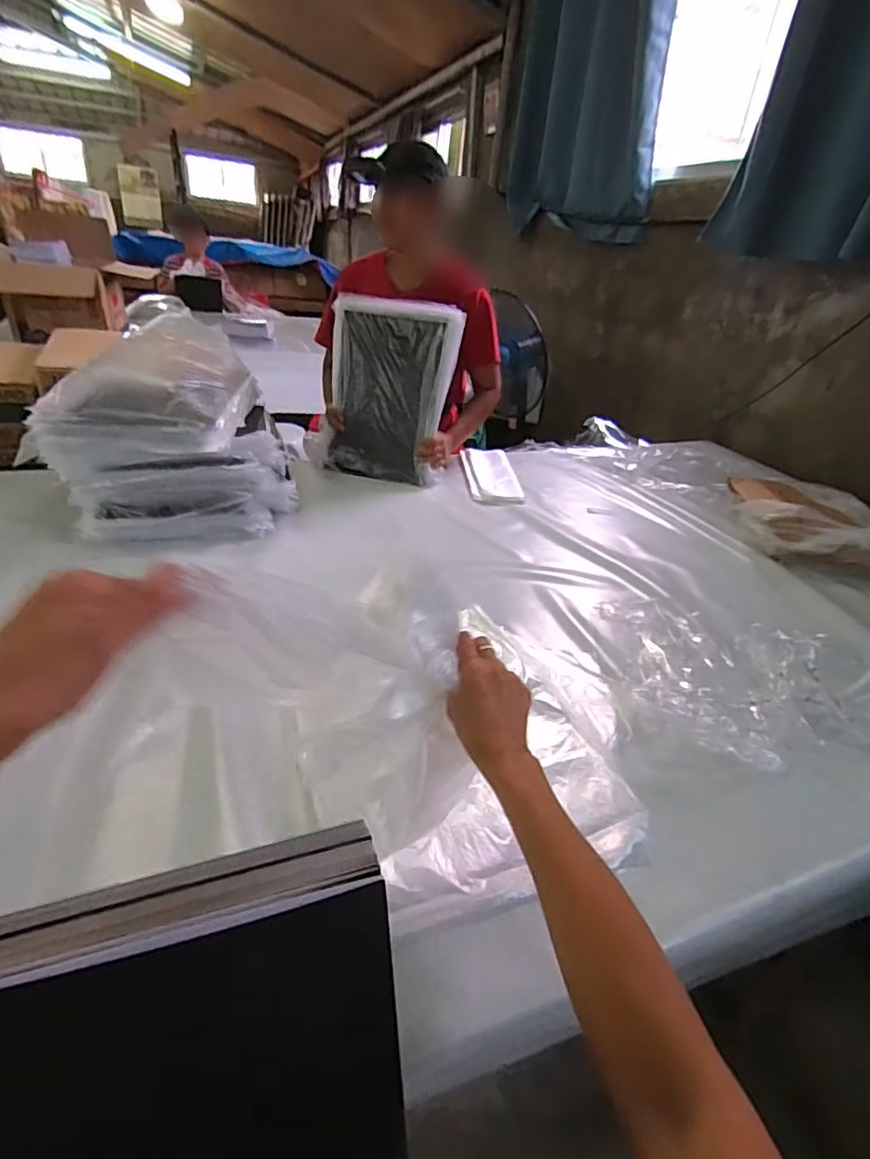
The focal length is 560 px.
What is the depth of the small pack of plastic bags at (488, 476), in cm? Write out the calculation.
Endpoints: (460, 451), (524, 501)
Actual span ≈ 20.8 cm
Apparent span = √((524 - 460)² + (501 - 451)²) = 81 px
Depth = focal length · actual span / apparent span = 560 · 20.8 / 81 = 143.8 cm
